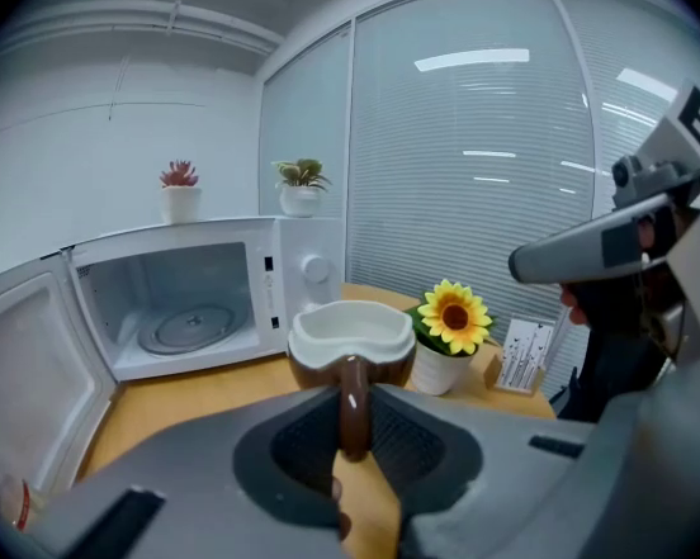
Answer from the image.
### Which one is deeper in the image, pixel <263, 327> or pixel <373, 132>?
Pixel <373, 132>.

### Camera distance of pixel <410, 361>?
Roughly 12.2 cm.

### Is the distance from the camera to pixel <507, 397> smaller than the distance from the camera to pixel <468, 223>? (yes/no)
Yes.

### What's the camera depth reading for pixel <481, 350>?
Roughly 37.6 cm.

### How far does the camera sit from pixel <500, 318>?
Roughly 65.2 cm.

### How far from pixel <481, 350> is pixel <410, 361>?
Roughly 38.3 cm.

